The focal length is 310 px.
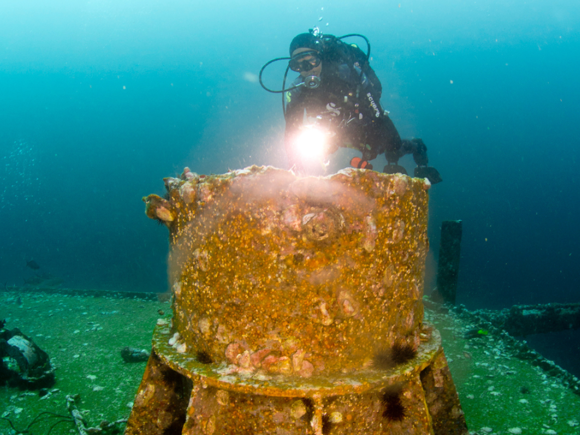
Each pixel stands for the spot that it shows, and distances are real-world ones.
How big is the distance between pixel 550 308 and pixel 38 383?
778 centimetres

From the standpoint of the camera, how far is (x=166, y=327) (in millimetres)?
2114

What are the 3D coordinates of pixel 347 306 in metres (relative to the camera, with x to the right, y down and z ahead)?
(0.27, 0.42, 1.50)

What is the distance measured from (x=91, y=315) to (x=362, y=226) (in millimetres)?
6903

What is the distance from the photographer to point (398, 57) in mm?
73838

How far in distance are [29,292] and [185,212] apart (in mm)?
10162

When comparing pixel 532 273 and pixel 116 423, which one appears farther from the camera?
pixel 532 273

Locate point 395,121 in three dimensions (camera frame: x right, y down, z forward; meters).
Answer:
(25.59, -23.29, 75.84)

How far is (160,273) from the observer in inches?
2820

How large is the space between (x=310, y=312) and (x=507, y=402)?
318 cm

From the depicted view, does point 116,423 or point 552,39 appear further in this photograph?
point 552,39

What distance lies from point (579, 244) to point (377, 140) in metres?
99.5

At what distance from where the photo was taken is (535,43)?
240ft

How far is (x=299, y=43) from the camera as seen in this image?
17.3 feet

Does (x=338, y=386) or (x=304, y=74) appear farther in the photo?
(x=304, y=74)

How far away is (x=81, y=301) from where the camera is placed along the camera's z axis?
300 inches

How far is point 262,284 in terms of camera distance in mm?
1459

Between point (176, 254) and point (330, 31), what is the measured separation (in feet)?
238

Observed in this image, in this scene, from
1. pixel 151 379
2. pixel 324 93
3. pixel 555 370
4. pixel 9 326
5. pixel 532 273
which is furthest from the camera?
pixel 532 273

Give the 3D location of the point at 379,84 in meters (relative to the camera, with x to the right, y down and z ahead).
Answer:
(1.75, -2.58, 6.10)

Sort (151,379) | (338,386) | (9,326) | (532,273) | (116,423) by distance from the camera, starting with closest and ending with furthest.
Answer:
(338,386)
(151,379)
(116,423)
(9,326)
(532,273)

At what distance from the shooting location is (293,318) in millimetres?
1465

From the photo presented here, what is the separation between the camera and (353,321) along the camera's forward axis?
1519 mm
